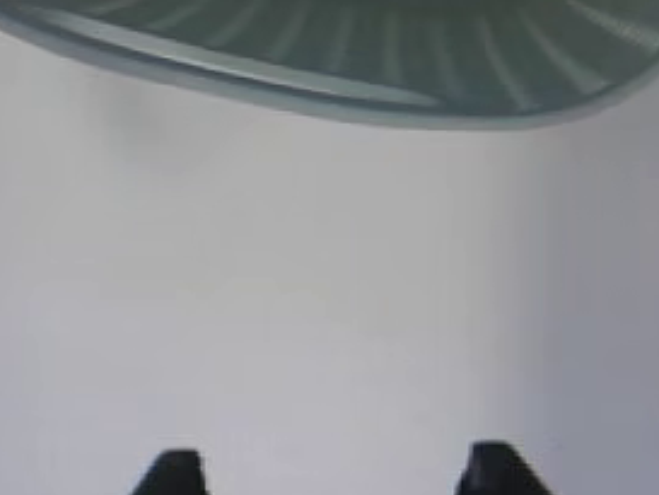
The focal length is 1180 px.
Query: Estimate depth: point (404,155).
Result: 276 mm
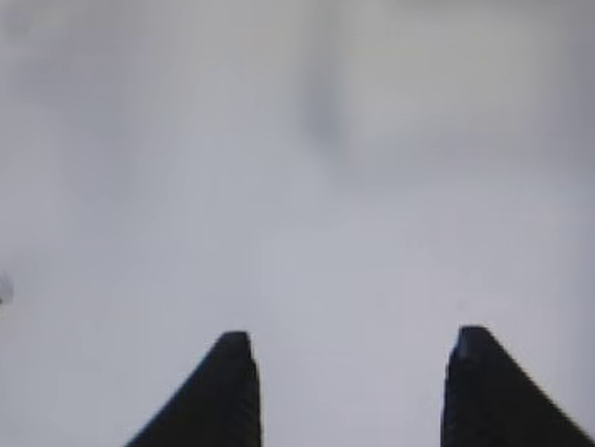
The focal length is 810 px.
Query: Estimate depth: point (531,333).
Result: 318 mm
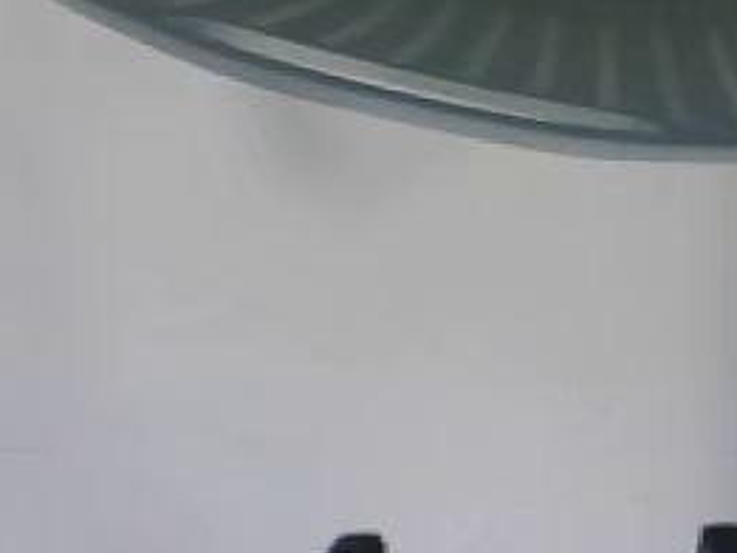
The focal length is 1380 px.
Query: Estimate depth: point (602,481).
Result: 284 mm
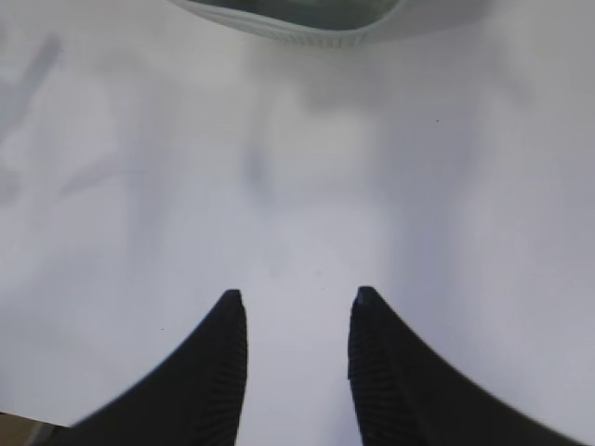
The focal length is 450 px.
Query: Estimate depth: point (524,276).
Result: 313 mm
